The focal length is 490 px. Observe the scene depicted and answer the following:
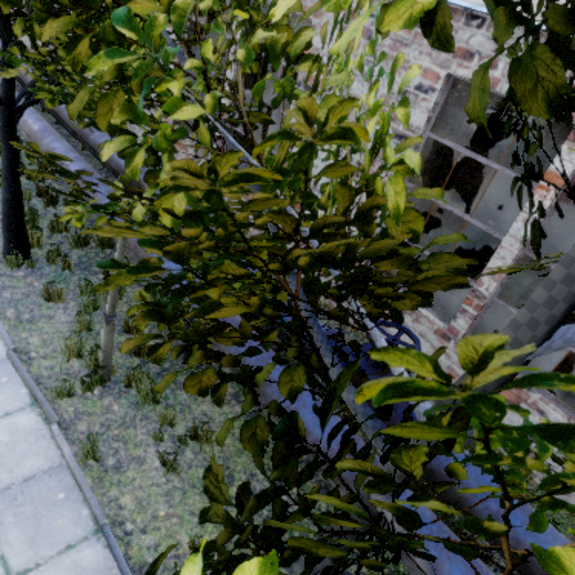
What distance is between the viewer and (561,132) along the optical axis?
1471 cm

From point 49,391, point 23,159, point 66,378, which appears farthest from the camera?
point 23,159

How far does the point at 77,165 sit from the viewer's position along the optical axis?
890 centimetres

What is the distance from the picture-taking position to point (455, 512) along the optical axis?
42.7 inches

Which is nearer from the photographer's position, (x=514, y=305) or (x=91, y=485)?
(x=91, y=485)

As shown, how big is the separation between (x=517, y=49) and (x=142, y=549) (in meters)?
5.49

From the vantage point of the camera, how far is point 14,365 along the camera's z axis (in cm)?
640

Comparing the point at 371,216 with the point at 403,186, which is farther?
the point at 371,216

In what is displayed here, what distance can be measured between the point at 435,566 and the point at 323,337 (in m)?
3.26

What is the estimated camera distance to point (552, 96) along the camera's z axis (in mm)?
1460

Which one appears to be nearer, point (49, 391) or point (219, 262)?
point (219, 262)

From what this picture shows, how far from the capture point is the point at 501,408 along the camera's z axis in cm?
79

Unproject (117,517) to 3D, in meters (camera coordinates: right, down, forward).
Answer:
(-1.95, 2.64, 5.27)

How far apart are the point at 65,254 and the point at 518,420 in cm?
761

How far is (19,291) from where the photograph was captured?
7667 millimetres

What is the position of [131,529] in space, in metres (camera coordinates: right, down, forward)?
(-1.77, 2.74, 5.21)

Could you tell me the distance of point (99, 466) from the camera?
5.68m

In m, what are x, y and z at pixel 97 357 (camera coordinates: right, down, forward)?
(-2.73, 1.01, 6.67)

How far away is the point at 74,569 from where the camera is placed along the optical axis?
4713mm

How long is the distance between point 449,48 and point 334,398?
101cm

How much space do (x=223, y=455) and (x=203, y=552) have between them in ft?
17.2

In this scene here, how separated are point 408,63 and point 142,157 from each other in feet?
20.5

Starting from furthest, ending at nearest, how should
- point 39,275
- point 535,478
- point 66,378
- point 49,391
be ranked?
1. point 39,275
2. point 535,478
3. point 66,378
4. point 49,391
